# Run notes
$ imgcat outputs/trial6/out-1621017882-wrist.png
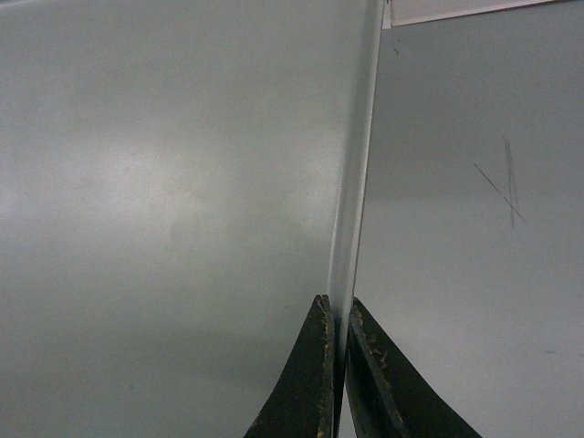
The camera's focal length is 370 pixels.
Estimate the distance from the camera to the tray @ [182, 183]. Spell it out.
five inches
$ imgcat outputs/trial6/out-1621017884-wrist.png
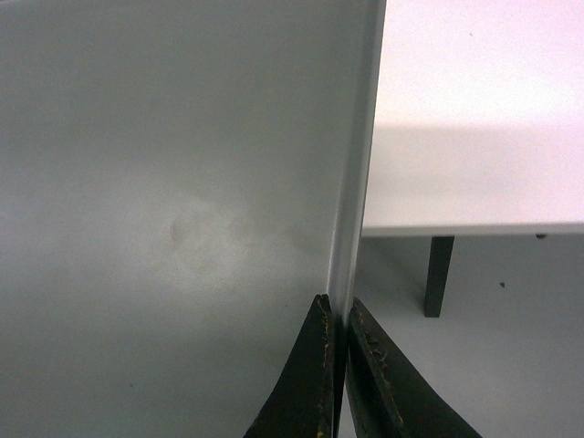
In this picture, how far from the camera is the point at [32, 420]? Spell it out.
five inches
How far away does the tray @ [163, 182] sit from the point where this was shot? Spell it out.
five inches
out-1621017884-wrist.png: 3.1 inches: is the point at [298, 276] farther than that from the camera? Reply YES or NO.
YES
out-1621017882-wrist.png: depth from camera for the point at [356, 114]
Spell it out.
five inches
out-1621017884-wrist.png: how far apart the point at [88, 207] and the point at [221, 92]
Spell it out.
three inches
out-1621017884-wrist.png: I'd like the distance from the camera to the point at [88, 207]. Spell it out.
five inches
